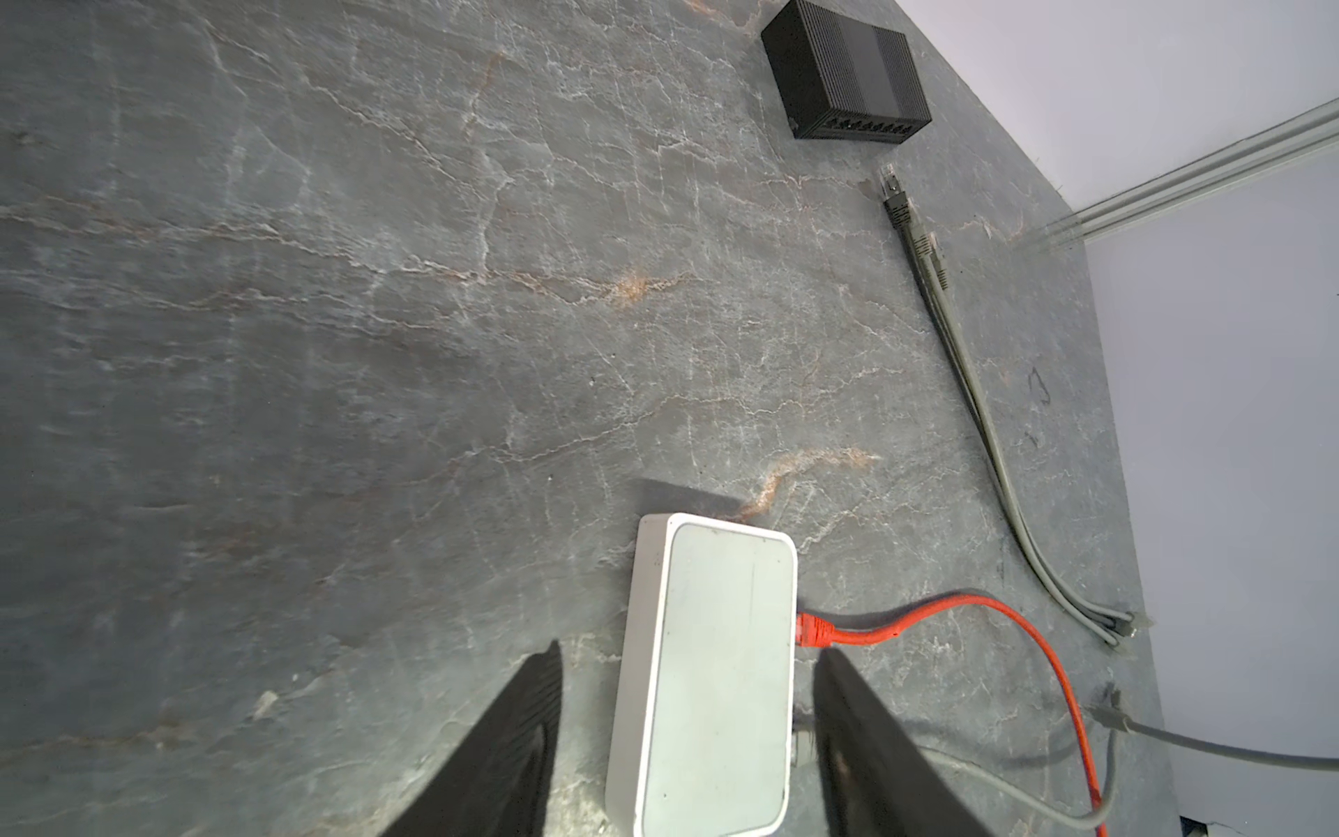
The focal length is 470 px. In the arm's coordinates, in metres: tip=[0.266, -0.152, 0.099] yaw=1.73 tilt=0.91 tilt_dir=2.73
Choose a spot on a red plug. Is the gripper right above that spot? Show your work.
Red plug: at (814, 628)
Going straight down, the gripper lands at: (528, 627)
Gap right in the image ≈ 0.135 m
Gap up in the image ≈ -0.011 m
Image right, in the arm's axes = (cos(yaw), sin(yaw)) = (cos(1.73), sin(1.73)) = (-0.159, 0.987)
Image up, in the arm's axes = (-sin(yaw), cos(yaw)) = (-0.987, -0.159)
Move = gap right × image right + gap up × image up = 0.135 × (-0.159, 0.987) + (-0.011) × (-0.987, -0.159) = (-0.011, 0.135) m
New position = tip + move = (0.266, -0.152) + (-0.011, 0.135) = (0.255, -0.017) m
Length of the move = √((-0.011)² + 0.135²) = 0.135 m
Lined up (within 0.02 m)? 0.135 ≥ 0.02, so no
